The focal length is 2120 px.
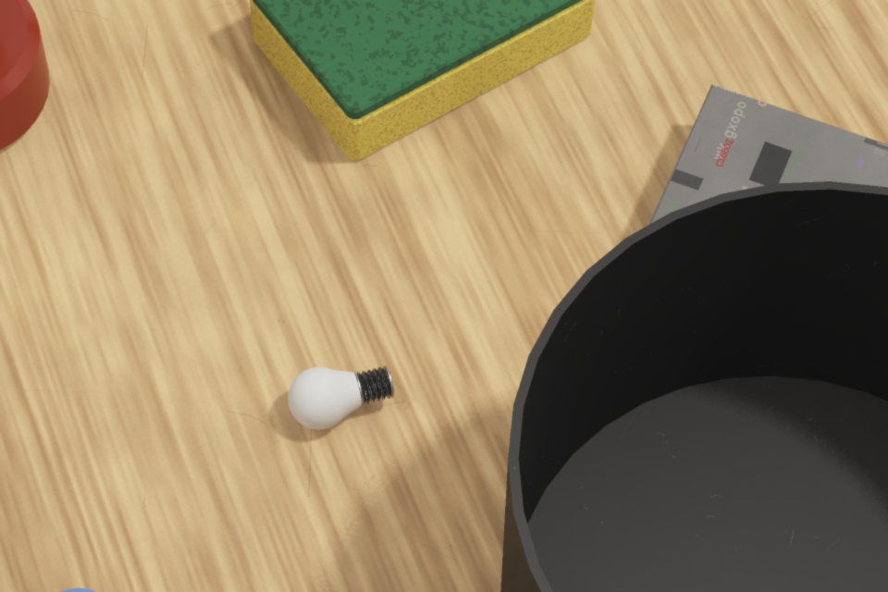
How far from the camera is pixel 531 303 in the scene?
768 mm

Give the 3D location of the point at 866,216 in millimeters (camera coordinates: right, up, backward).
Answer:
(133, 25, -667)

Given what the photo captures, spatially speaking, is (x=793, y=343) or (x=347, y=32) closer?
(x=793, y=343)

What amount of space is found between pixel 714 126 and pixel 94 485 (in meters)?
0.26

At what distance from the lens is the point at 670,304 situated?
0.69 metres

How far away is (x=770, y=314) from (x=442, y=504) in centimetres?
12.9

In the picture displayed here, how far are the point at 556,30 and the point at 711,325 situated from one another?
15.6 cm

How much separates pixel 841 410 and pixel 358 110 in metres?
0.20

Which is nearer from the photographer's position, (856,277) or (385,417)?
(856,277)

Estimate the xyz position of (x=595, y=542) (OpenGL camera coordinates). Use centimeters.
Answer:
(5.1, -8.3, -71.4)

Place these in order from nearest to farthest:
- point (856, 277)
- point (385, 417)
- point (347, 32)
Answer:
point (856, 277) → point (385, 417) → point (347, 32)

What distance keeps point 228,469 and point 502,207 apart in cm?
14.6

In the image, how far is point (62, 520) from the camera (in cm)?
71.7

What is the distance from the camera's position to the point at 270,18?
796 millimetres

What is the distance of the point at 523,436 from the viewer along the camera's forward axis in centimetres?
63.3

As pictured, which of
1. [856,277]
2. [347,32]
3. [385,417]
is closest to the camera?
[856,277]

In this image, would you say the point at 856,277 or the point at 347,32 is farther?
the point at 347,32

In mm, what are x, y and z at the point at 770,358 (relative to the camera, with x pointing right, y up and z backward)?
(114, -22, -740)

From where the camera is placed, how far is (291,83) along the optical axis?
0.81m

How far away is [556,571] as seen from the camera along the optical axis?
2.322 feet

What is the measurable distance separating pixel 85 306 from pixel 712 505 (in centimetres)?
23.4

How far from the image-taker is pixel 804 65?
2.722 feet

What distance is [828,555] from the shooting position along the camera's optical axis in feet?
2.34
